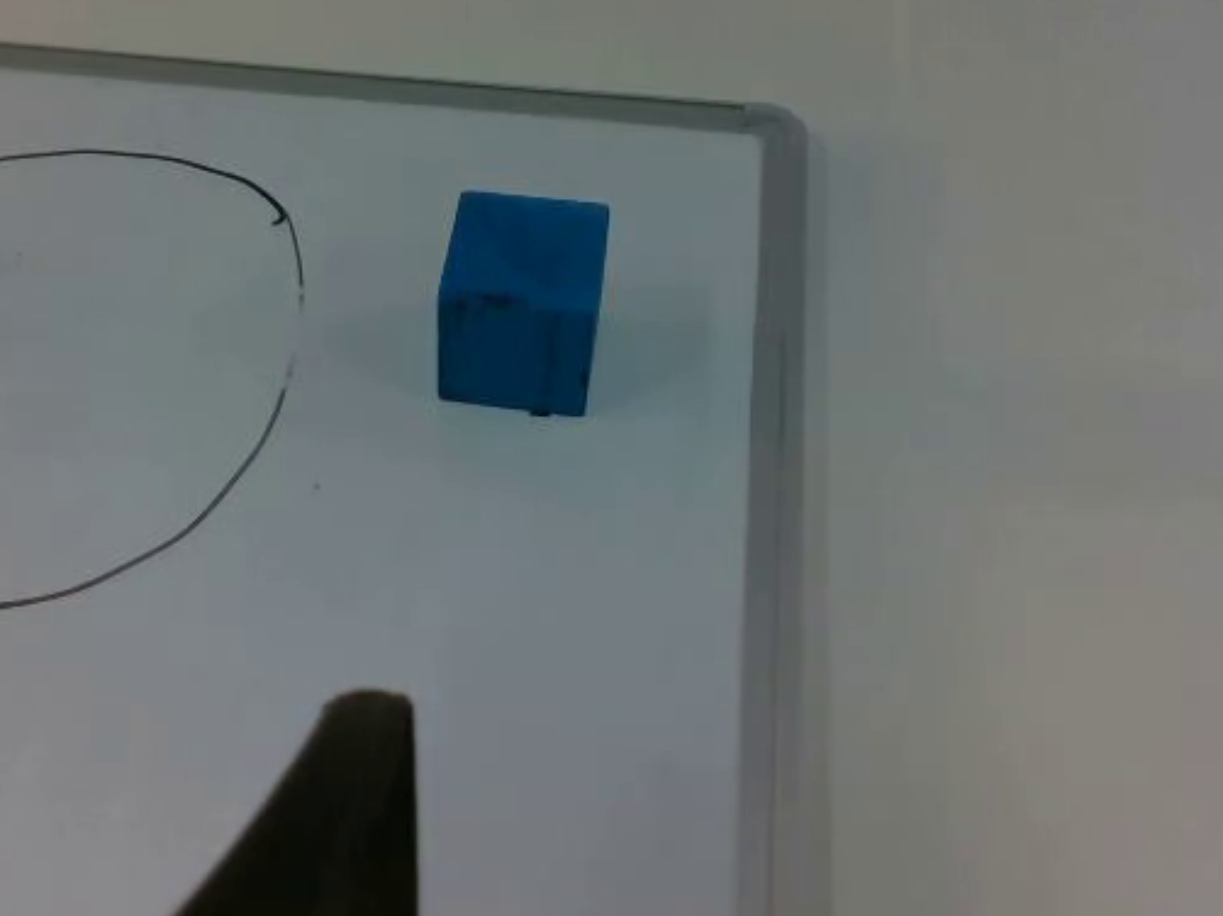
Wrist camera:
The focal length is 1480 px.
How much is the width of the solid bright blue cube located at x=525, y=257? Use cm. 4.9 cm
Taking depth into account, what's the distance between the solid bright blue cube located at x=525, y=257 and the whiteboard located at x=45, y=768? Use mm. 205 mm
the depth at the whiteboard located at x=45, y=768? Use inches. 16.1 in
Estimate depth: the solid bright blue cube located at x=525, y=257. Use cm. 46.5 cm
